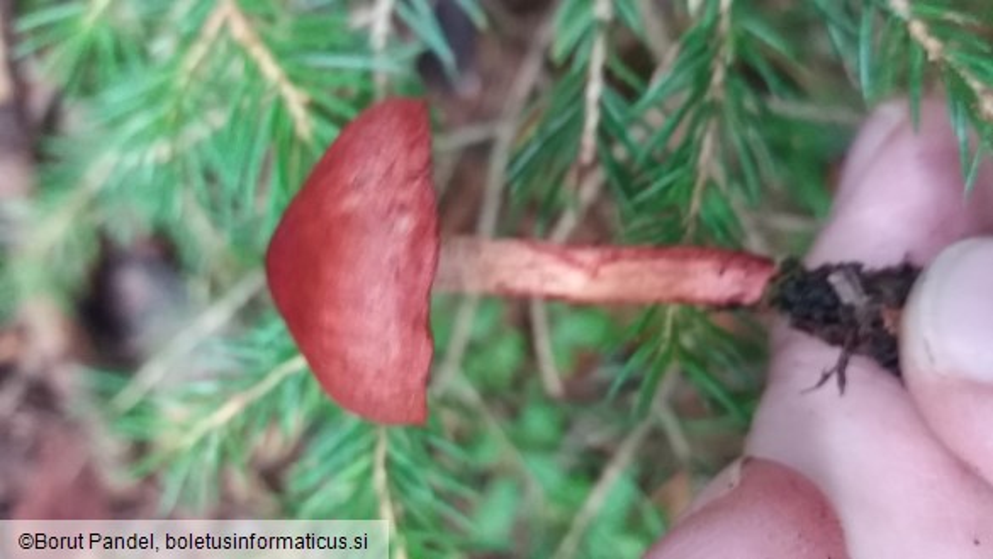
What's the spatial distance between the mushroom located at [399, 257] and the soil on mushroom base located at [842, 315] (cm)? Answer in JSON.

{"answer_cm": 4.4}

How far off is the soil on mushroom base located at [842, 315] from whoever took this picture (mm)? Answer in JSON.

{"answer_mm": 165}

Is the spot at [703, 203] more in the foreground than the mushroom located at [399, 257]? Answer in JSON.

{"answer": false}

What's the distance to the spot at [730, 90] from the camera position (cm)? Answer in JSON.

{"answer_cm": 17.4}

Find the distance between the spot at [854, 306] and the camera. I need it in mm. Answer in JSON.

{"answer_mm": 164}

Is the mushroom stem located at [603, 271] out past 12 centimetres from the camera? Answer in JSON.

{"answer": true}

